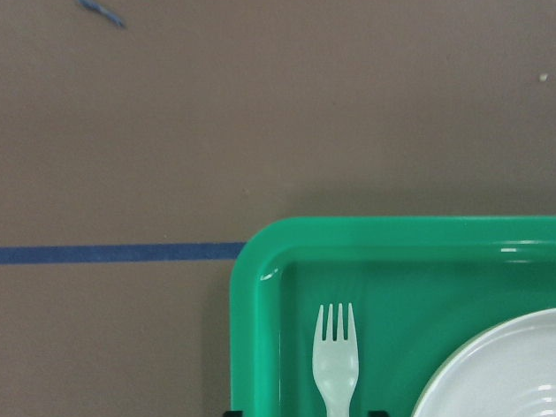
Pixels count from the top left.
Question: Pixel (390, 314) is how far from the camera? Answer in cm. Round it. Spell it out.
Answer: twenty-three centimetres

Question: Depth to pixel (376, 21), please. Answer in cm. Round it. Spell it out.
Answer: twenty-five centimetres

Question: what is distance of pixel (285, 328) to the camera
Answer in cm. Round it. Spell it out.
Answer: twenty-three centimetres

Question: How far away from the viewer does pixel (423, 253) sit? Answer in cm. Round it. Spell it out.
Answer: twenty-three centimetres

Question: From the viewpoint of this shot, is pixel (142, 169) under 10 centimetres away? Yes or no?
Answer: no

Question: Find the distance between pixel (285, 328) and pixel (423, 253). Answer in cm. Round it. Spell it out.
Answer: nine centimetres

